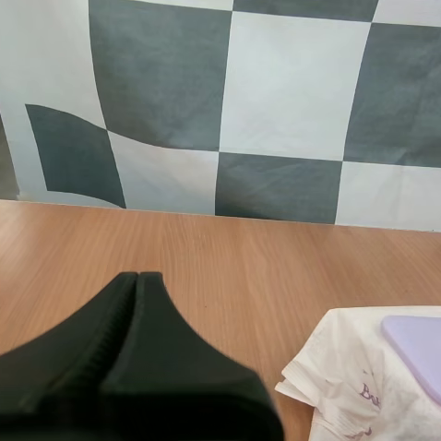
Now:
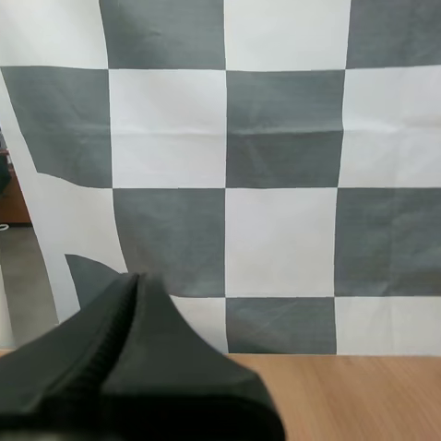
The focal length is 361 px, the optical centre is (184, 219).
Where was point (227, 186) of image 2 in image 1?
[235, 9]
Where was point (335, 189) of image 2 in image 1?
[368, 25]
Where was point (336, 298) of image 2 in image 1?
[344, 163]
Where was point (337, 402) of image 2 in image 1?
[333, 265]
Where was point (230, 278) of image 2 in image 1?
[226, 129]
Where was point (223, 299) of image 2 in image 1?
[216, 153]
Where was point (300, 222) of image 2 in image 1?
[318, 66]
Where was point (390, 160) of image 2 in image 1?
out of view
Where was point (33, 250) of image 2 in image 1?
hidden
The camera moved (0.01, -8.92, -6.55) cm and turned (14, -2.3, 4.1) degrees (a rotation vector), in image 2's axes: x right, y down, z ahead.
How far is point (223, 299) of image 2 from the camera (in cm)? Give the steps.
Match in image 1: (216, 153)
Lens distortion: small
Without the rotation = (216, 153) rotated by (-14, 2.3, -4.1) degrees = (229, 239)
Disparity in y = 239 - 299 = -60 px
Pixels from centre = 239 - 219 = 20 px
Depth = (focal length * move down - pixels from centre * move ahead) / disparity = (361 * (-8.92) - 20 * (-6.55)) / (-60) = (-3220.12 - (-131)) / (-60) = -3089.12 / (-60) = 51.5 cm
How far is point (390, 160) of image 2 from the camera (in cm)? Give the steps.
Match in image 1: out of view, so can't triangulate
Depth ~ 47.6 cm
